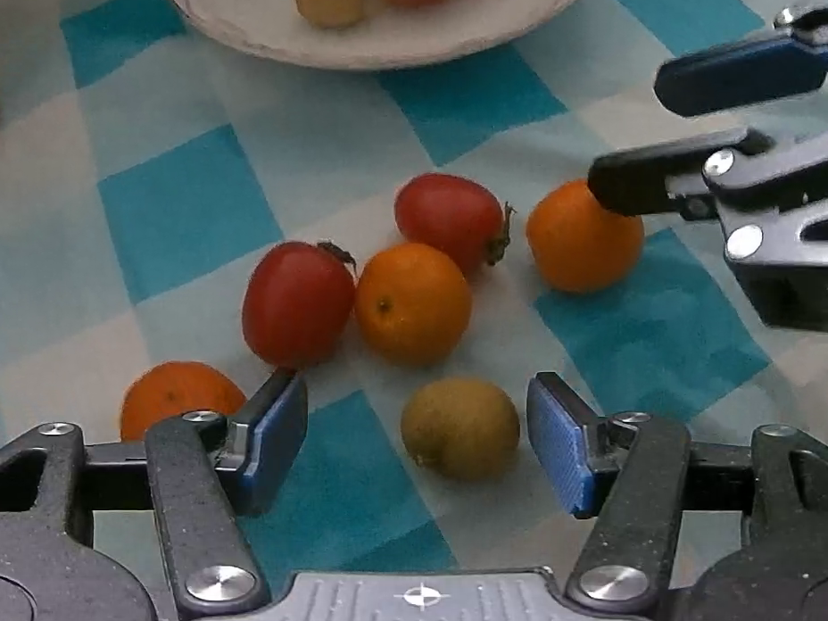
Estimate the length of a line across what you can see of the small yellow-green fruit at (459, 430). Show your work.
Real span ≈ 2.7 cm
Edges: (459, 376), (459, 481)
Span in pixels = 481 − 376 = 105 px
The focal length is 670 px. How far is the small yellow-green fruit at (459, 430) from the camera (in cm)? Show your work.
Distance from the camera = focal length × real span / span in pixels = 670 × 2.7 / 105 = 17.2 cm
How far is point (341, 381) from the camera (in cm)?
18.6
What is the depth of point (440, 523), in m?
0.164
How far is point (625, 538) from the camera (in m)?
0.070
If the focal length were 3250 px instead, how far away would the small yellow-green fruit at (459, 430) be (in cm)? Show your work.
Distance from the camera = focal length × real span / span in pixels = 3250 × 2.7 / 105 = 83.6 cm
